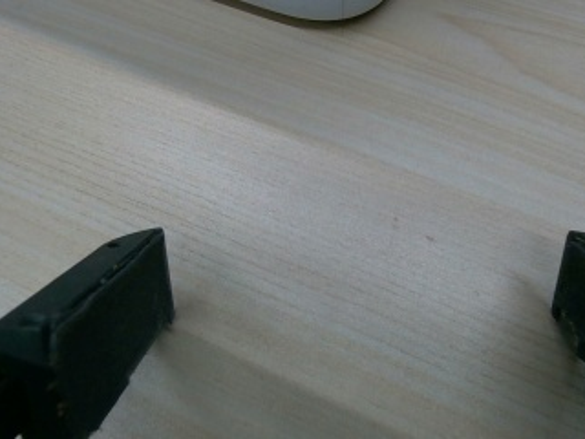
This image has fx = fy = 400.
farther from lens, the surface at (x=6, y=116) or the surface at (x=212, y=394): surface at (x=6, y=116)
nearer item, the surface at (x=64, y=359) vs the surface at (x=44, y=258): surface at (x=64, y=359)
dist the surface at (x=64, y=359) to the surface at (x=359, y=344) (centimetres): 6.0
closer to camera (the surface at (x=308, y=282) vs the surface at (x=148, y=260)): surface at (x=148, y=260)
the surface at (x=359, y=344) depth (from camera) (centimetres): 9.3
